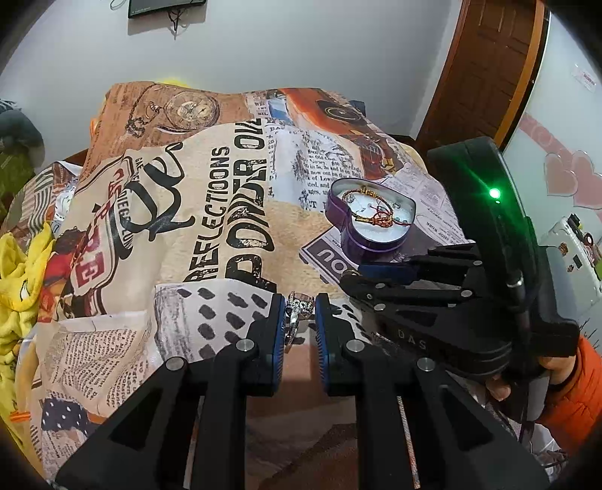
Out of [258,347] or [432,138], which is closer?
[258,347]

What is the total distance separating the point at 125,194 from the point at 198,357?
0.200 m

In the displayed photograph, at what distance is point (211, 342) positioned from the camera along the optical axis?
0.107m

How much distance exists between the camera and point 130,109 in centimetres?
33.8

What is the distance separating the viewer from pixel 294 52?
100.5cm

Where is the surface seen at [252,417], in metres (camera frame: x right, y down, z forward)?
(-0.023, 0.081, 0.083)

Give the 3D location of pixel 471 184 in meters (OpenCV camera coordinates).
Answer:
(0.063, -0.022, 0.067)

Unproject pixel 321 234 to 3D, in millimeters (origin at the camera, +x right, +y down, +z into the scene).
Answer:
(20, -9, 233)

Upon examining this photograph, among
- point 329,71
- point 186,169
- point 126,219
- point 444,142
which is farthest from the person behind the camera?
point 444,142

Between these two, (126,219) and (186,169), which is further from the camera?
(186,169)

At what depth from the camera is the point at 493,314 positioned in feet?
0.242

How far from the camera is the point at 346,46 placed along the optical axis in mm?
1059

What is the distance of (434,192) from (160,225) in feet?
1.229

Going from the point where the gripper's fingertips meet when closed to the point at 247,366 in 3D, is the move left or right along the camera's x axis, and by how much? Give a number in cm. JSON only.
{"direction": "left", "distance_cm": 1.8}

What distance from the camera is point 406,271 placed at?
0.553ft

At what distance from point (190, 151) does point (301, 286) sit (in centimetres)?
21.5

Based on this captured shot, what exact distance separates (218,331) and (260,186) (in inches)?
6.05

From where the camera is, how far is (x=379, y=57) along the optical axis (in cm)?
117.7

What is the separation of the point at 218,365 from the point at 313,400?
0.194 ft

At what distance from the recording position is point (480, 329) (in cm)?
7.2

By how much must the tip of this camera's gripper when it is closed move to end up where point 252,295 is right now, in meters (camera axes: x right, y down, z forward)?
(-0.030, -0.002, 0.008)

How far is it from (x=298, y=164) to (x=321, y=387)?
238mm

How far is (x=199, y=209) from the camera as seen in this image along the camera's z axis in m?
0.202

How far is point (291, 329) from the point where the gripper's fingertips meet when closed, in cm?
1.8

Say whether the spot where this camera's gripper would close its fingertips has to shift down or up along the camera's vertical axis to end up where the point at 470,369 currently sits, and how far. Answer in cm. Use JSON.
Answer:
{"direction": "down", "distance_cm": 1.9}

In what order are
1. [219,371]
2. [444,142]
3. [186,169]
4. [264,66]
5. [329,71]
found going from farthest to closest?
[444,142] → [329,71] → [264,66] → [186,169] → [219,371]
